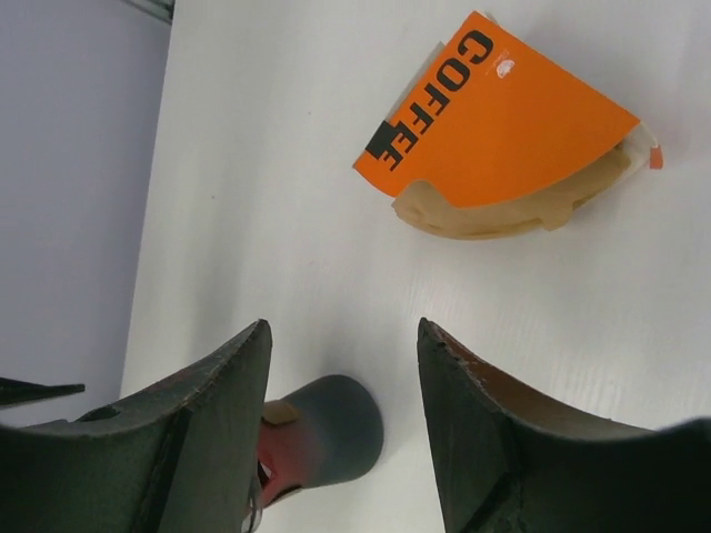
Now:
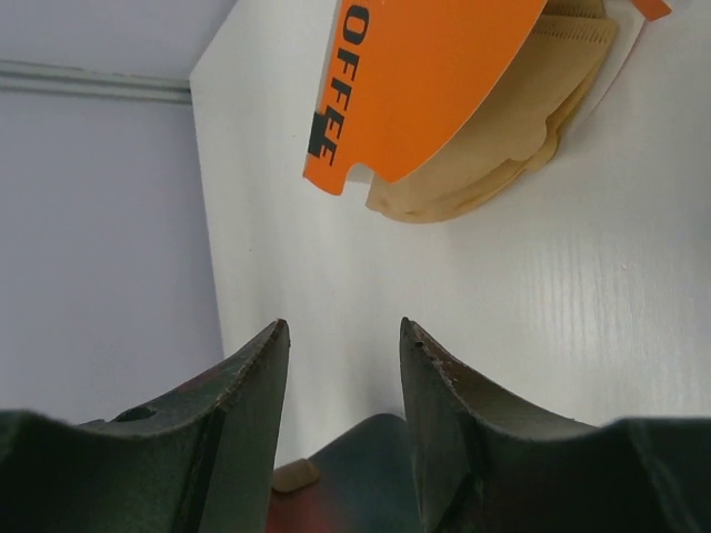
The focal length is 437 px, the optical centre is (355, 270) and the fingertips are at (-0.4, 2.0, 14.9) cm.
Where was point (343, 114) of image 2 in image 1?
[418, 136]
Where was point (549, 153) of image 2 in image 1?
[562, 223]
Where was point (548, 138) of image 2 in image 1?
[569, 214]
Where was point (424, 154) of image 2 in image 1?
[495, 199]
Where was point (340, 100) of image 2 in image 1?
[417, 124]
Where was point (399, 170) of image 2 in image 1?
[465, 201]
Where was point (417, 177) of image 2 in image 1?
[477, 210]
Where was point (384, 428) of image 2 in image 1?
[342, 387]
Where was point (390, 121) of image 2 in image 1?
[468, 162]
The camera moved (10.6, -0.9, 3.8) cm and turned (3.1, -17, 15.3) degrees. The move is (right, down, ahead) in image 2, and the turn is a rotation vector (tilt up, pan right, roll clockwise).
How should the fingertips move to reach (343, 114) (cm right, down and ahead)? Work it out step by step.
Same point in image 1: (418, 136)
Lens distortion: small
With the camera's turn undone = (418, 136) rotated by (-3.1, 17, -15.3) degrees = (518, 121)
Shift in x = 518 − 343 = 175 px
Pixels from centre = 518 − 355 = 163 px
Depth = (focal length × move right − pixels from centre × move ahead) / shift = (437 × 10.6 − 163 × 3.8) / 175 = (4632.2 − 619.4) / 175 = 4012.8 / 175 = 22.9 cm
Right of the camera = (x − centre x) × depth / focal length = (343 − 355) × 22.9 / 437 = -0.6 cm
Down from the camera = (y − centre y) × depth / focal length = (114 − 270) × 22.9 / 437 = -8.2 cm
Offset = (right, down, depth) − fingertips = (-0.6, -8.2, 22.9) − (-0.4, 2.0, 14.9) = (-0.2, -10.2, 8.0) cm
Would closing now pinch that exact spot? no
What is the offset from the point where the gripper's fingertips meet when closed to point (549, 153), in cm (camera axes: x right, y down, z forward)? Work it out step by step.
Same point in image 1: (562, 223)
Lens distortion: small
With the camera's turn undone = (562, 223) rotated by (-3.1, 17, -15.3) degrees = (726, 156)
Shift in x = 726 − 549 = 177 px
Pixels from centre = 726 − 355 = 371 px
Depth = (focal length × move right − pixels from centre × move ahead) / shift = (437 × 10.6 − 371 × 3.8) / 177 = (4632.2 − 1409.8) / 177 = 3222.4 / 177 = 18.2 cm
Right of the camera = (x − centre x) × depth / focal length = (549 − 355) × 18.2 / 437 = 8.1 cm
Down from the camera = (y − centre y) × depth / focal length = (153 − 270) × 18.2 / 437 = -4.9 cm
Offset = (right, down, depth) − fingertips = (8.1, -4.9, 18.2) − (-0.4, 2.0, 14.9) = (8.5, -6.9, 3.3) cm
Would closing now pinch that exact spot? no
